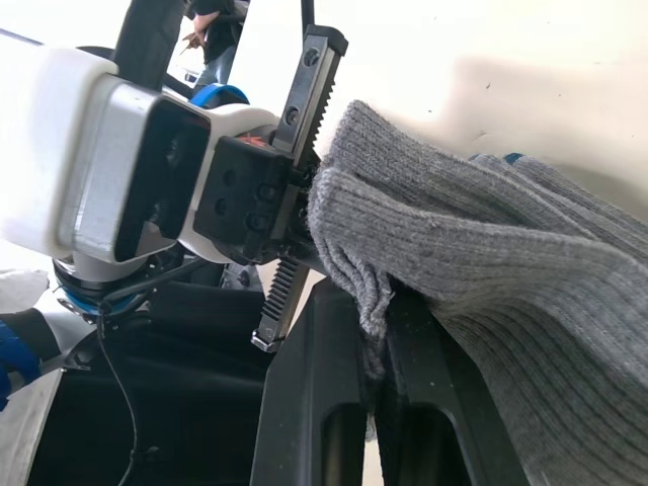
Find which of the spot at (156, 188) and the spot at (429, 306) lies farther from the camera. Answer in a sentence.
The spot at (156, 188), it's more distant.
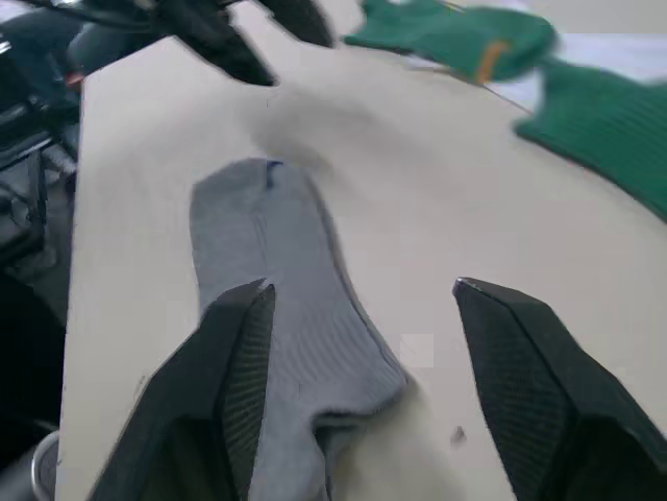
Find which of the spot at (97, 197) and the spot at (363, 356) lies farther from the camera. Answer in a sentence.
The spot at (97, 197), it's more distant.
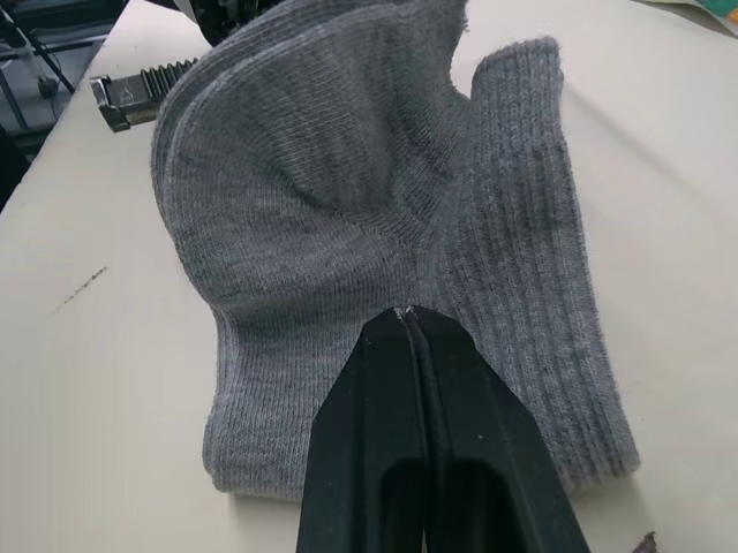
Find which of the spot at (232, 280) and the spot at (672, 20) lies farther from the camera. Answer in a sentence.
The spot at (672, 20), it's more distant.
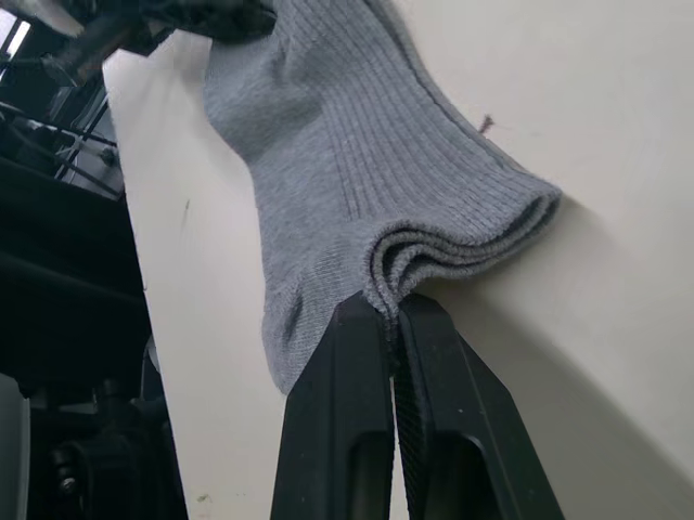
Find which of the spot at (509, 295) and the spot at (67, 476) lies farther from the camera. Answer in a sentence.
The spot at (67, 476), it's more distant.
